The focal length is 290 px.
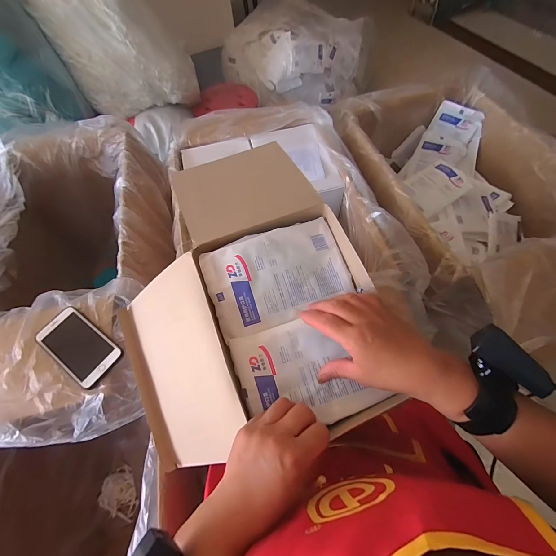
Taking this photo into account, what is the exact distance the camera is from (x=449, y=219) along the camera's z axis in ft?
2.44

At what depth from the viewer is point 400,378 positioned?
287 millimetres

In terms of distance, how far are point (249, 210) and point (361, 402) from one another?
0.28m

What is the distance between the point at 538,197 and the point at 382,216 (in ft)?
1.79

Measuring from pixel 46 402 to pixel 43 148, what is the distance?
73.5cm

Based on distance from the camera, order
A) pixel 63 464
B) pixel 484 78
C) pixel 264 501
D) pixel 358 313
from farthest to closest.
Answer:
1. pixel 484 78
2. pixel 63 464
3. pixel 358 313
4. pixel 264 501

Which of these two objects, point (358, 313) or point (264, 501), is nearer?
point (264, 501)

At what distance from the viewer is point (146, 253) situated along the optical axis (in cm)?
68.3

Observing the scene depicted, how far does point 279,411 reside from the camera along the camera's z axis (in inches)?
12.13

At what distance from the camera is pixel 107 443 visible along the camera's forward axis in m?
0.91

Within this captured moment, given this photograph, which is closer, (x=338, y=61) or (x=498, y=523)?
(x=498, y=523)

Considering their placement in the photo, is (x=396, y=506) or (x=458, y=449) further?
(x=458, y=449)

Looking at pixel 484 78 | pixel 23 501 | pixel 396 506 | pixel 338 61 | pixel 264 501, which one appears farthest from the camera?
pixel 338 61

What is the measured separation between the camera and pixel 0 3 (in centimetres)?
93.8

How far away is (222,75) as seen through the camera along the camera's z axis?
1.81 m

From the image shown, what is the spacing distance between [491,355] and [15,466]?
894 millimetres

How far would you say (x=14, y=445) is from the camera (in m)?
0.42

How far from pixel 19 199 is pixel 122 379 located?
2.112 feet

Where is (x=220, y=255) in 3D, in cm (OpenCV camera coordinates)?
(-7.6, -3.0, 38.2)

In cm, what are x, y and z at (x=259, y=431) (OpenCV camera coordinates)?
(-1.8, 15.4, 28.7)

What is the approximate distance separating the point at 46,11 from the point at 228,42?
93.7 cm

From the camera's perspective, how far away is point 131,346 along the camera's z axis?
1.465 ft

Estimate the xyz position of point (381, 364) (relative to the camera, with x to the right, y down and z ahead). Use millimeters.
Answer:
(105, 88, 291)
